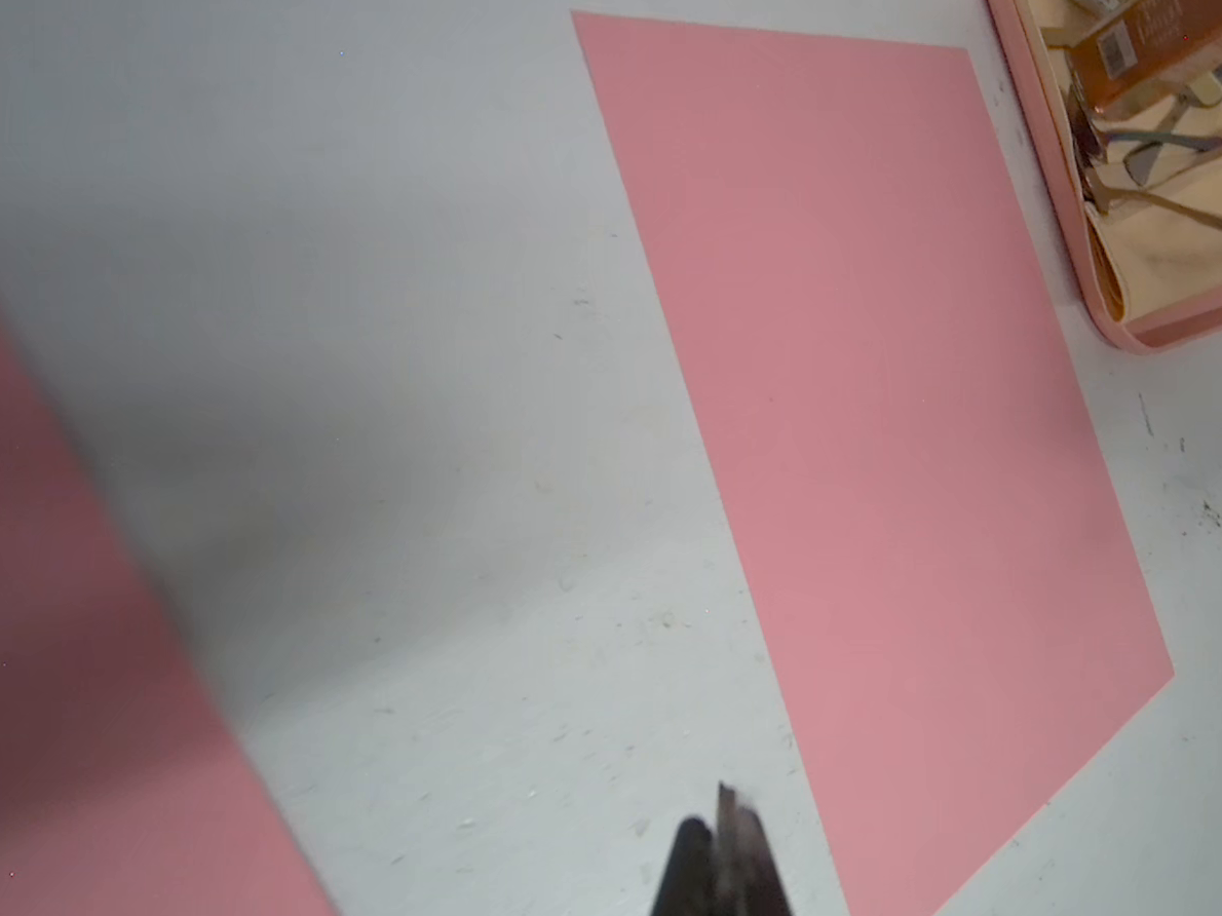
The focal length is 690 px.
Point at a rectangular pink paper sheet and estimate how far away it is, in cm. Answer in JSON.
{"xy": [852, 290], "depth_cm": 26.4}
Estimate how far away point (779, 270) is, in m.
0.247
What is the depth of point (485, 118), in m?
0.200
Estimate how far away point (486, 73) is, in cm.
20.3
